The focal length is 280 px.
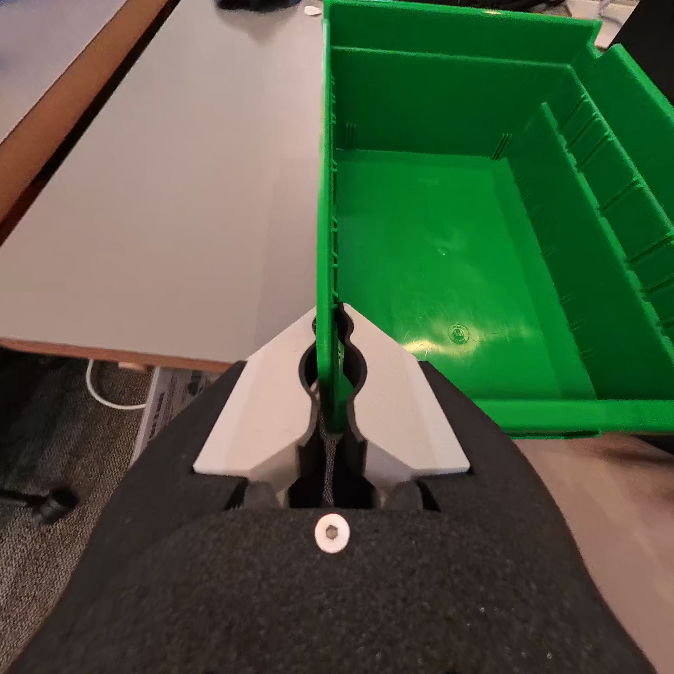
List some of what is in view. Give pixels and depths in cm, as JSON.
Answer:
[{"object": "grey table", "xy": [182, 182], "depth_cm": 26.0}]

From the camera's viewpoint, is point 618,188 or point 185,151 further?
point 185,151

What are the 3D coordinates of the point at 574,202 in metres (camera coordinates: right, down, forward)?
(0.181, -0.102, 0.215)

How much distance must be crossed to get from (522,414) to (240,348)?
0.173 m

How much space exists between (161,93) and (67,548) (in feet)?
3.047

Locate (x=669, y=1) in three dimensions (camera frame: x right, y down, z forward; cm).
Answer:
(33.7, -34.0, 28.7)

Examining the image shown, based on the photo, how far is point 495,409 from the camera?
13.6 centimetres

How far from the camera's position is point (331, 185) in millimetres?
167

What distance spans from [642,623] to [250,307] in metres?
0.344

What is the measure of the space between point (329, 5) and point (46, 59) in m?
0.305

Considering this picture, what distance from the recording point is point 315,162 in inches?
11.16

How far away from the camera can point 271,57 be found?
355 mm

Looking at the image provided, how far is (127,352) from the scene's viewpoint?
0.646 feet

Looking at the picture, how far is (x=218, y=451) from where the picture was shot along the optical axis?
0.067 metres

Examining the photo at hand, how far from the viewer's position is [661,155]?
0.169 meters

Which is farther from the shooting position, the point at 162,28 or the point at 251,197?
the point at 162,28

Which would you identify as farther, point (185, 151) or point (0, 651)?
point (0, 651)

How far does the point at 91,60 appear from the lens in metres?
0.307
